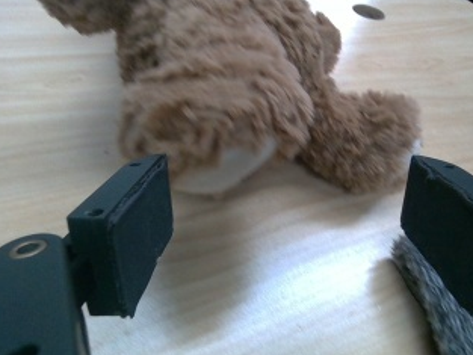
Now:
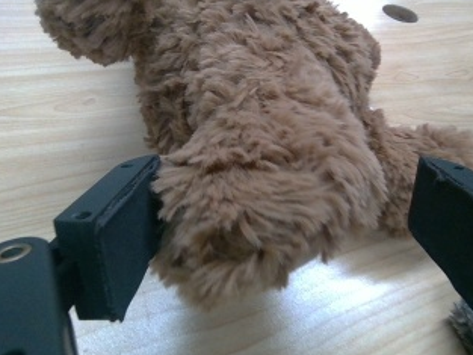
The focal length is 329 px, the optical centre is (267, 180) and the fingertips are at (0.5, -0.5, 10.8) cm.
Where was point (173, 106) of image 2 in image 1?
[146, 64]
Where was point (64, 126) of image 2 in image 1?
[52, 99]
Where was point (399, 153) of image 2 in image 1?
[343, 110]
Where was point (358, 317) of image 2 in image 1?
[313, 257]
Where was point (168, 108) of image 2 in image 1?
[142, 66]
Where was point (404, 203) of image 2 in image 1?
[348, 154]
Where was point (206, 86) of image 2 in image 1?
[170, 39]
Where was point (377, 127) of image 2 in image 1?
[325, 91]
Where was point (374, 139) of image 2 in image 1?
[322, 99]
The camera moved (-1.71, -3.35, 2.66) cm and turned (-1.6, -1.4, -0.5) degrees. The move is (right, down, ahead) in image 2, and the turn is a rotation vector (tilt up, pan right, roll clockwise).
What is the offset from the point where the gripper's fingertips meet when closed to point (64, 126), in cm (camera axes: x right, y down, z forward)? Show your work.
Match in image 1: (52, 99)
Lens distortion: small
Without the rotation = (52, 99) rotated by (1.6, 1.4, 0.5) degrees = (63, 89)
Parallax in y = 89 − 126 = -37 px
Pixels from centre = 89 − 180 = -91 px
Depth = (focal length × move down − pixels from centre × move ahead) ÷ parallax = (329 × (-3.35) − (-91) × 2.66) ÷ (-37) = (-1102.15 − (-242.06)) ÷ (-37) = -860.09 ÷ (-37) = 23.2 cm
Right of the camera ≈ -14.5 cm
Down from the camera ≈ -3.8 cm
Offset = (right, down, depth) − fingertips = (-14.5, -3.8, 23.2) − (0.5, -0.5, 10.8) = (-15.0, -3.3, 12.4) cm
Between the fingers? no
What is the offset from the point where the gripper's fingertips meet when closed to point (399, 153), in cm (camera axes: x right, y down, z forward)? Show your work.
Match in image 1: (343, 110)
Lens distortion: small
Without the rotation = (343, 110) rotated by (1.6, 1.4, 0.5) degrees = (353, 101)
Parallax in y = 101 − 153 = -52 px
Pixels from centre = 101 − 180 = -79 px
Depth = (focal length × move down − pixels from centre × move ahead) ÷ parallax = (329 × (-3.35) − (-79) × 2.66) ÷ (-52) = (-1102.15 − (-210.14)) ÷ (-52) = -892.01 ÷ (-52) = 17.2 cm
Right of the camera = (x − centre x) × depth ÷ focal length = (399 − 267) × 17.2 ÷ 329 = 6.9 cm
Down from the camera = (y − centre y) × depth ÷ focal length = (153 − 180) × 17.2 ÷ 329 = -1.4 cm
Offset = (right, down, depth) − fingertips = (6.9, -1.4, 17.2) − (0.5, -0.5, 10.8) = (6.4, -0.9, 6.4) cm
Between the fingers? no
